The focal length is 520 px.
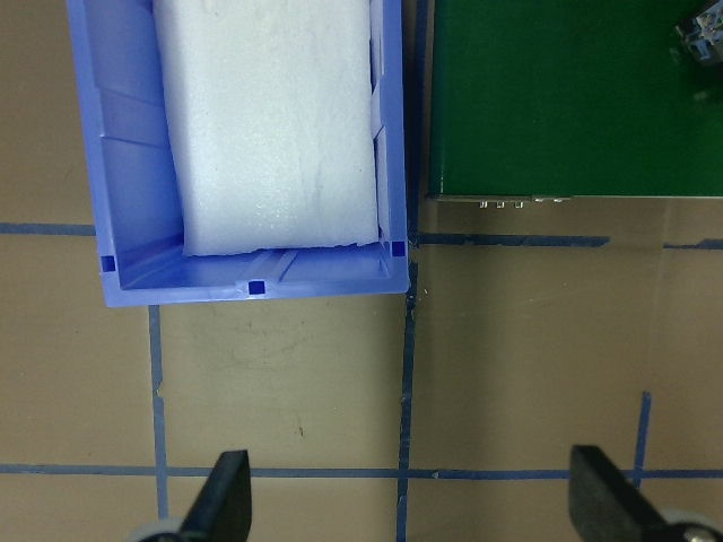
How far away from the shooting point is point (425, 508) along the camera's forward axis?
0.534 m

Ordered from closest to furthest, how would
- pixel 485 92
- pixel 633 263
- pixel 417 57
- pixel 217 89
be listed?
pixel 485 92 → pixel 217 89 → pixel 417 57 → pixel 633 263

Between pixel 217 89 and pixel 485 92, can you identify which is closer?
pixel 485 92

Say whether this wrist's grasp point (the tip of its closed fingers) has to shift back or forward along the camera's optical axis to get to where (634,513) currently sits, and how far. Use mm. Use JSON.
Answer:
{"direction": "back", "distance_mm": 50}

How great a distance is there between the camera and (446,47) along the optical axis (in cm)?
38.6

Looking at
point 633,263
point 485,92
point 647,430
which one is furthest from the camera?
point 647,430

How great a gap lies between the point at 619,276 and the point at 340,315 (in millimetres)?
267

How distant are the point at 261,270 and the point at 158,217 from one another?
0.104 m

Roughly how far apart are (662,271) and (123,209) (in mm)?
469

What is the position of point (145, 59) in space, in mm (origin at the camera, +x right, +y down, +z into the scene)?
(-167, -163, 398)

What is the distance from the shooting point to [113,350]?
495 mm

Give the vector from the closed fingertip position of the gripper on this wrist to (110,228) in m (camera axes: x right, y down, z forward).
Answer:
(-0.176, -0.086, 0.177)

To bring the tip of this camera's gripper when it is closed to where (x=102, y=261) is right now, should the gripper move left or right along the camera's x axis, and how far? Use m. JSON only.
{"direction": "left", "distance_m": 0.183}

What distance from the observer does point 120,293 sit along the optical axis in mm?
343

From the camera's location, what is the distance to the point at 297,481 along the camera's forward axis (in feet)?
1.722

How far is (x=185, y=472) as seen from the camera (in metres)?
0.520

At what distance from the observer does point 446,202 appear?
1.570 feet

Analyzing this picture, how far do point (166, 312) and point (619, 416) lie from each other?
1.487 ft

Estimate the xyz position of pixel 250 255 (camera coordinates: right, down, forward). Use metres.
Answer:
(-0.097, -0.014, 0.441)

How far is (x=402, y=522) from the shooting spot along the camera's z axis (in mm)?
536

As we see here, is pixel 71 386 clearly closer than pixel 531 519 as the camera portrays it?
Yes

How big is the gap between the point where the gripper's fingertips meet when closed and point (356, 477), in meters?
0.395

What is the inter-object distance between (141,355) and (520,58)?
41.8 centimetres

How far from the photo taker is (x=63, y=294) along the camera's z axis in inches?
19.03

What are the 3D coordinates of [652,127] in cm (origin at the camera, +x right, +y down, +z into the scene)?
(22.1, -11.2, 40.1)

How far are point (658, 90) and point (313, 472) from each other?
453 millimetres

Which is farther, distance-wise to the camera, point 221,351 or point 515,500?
point 515,500
